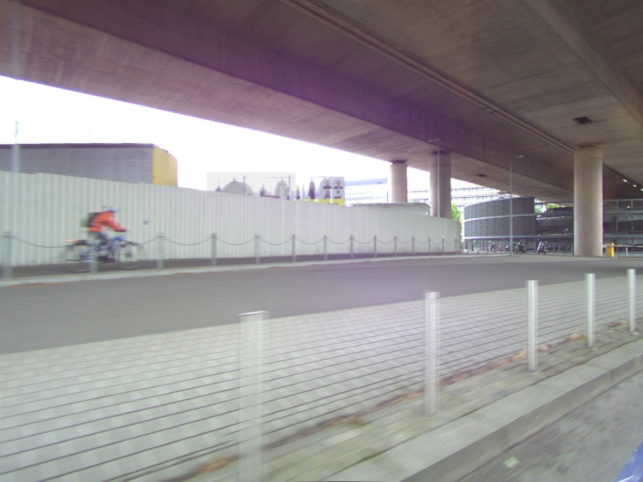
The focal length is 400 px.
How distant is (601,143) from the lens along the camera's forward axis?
3220 centimetres

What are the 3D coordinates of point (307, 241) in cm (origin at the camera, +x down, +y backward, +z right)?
(0, -1912, -64)

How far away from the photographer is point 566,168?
53453 millimetres

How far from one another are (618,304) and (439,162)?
75.3ft

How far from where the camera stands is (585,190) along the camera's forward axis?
31.4 metres

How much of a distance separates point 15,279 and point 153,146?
9133mm

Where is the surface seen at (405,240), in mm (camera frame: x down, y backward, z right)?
(-45, -25448, 5446)

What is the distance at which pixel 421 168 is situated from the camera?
43.4 meters

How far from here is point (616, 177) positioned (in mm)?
60616

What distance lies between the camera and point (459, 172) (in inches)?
1797

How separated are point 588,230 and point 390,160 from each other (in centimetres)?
1832

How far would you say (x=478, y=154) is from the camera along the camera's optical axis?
3834 cm

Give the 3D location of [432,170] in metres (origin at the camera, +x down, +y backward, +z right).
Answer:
(-6.07, -35.31, 10.03)

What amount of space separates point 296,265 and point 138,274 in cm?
492

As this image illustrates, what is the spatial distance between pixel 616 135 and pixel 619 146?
4.06 m

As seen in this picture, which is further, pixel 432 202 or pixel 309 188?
pixel 432 202

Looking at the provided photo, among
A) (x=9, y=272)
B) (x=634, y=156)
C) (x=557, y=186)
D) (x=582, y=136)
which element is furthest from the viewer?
(x=557, y=186)

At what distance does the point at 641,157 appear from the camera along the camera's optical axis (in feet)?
120

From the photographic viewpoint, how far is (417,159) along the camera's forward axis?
39.6m

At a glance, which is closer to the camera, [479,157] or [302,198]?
[302,198]

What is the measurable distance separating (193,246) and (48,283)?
6.64 m

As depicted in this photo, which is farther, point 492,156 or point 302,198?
point 492,156

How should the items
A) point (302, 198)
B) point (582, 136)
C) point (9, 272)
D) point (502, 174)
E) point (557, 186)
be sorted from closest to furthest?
point (9, 272) → point (302, 198) → point (582, 136) → point (502, 174) → point (557, 186)
